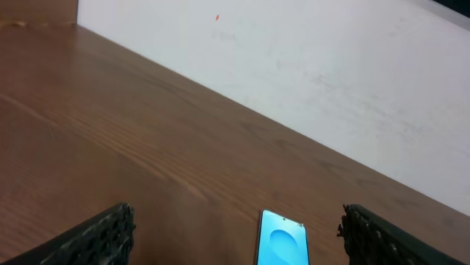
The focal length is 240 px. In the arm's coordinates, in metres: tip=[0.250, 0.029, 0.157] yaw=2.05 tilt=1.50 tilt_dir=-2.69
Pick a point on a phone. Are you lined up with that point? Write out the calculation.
Phone: pixel (283, 247)
Where the gripper would land if it went straight down: below the image
Error right in the image ≈ 0.131 m
Error up in the image ≈ 0.118 m
Image right, in the arm's axes = (cos(yaw), sin(yaw)) = (cos(2.05), sin(2.05)) = (-0.461, 0.887)
Image up, in the arm's axes = (-sin(yaw), cos(yaw)) = (-0.887, -0.461)
Move = error right × image right + error up × image up = 0.131 × (-0.461, 0.887) + 0.118 × (-0.887, -0.461) = (-0.165, 0.062) m
New position = tip + move = (0.250, 0.029) + (-0.165, 0.062) = (0.085, 0.091) m
Distance to move = √((-0.165)² + 0.062²) = 0.176 m
Lined up (within 0.02 m)? 0.176 ≥ 0.02, so no
